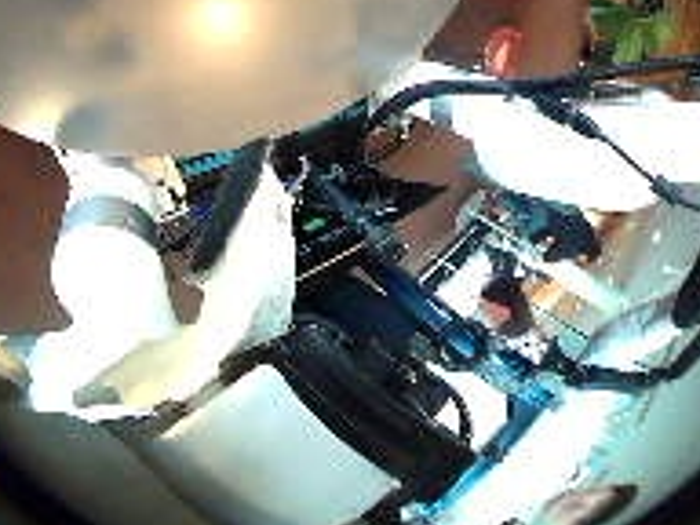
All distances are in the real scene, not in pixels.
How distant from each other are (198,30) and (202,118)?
88 millimetres

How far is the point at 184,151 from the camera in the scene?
0.25m

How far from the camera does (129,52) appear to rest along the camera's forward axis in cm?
14.9

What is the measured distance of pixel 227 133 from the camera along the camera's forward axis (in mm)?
258

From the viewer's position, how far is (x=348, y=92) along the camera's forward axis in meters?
0.30

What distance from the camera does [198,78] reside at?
0.651ft

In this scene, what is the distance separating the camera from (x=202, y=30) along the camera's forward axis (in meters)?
0.16

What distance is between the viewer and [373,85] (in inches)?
12.33

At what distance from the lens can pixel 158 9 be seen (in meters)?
0.13

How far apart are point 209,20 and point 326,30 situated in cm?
13.0

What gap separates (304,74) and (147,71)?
0.542ft

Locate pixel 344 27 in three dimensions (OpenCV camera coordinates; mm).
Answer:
(-9, -251, 227)

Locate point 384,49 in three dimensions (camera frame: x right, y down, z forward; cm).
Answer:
(4.6, -26.4, 27.8)

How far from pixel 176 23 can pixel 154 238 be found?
0.624ft

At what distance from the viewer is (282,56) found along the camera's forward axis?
0.22 m

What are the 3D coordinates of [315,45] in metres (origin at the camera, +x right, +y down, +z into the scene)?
(-0.042, -0.221, 0.229)
